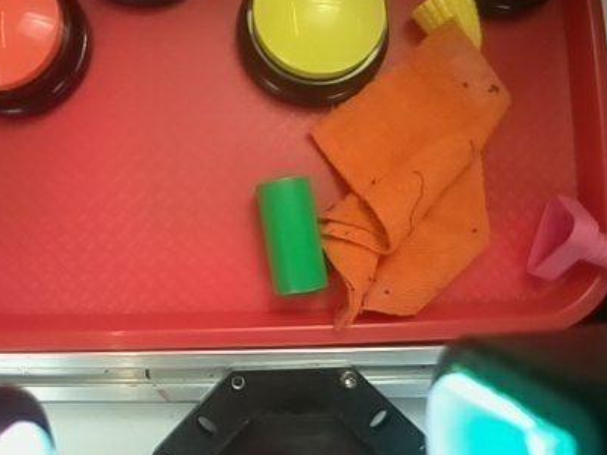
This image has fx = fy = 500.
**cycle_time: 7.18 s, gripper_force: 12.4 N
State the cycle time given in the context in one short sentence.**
The cycle time is 7.18 s.

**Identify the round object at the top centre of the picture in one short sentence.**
It is a yellow push button with a black base.

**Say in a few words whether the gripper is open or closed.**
The gripper is open.

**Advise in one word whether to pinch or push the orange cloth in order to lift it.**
Pinch

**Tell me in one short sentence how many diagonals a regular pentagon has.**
A regular pentagon has five diagonals.

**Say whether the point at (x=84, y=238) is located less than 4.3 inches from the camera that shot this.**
no

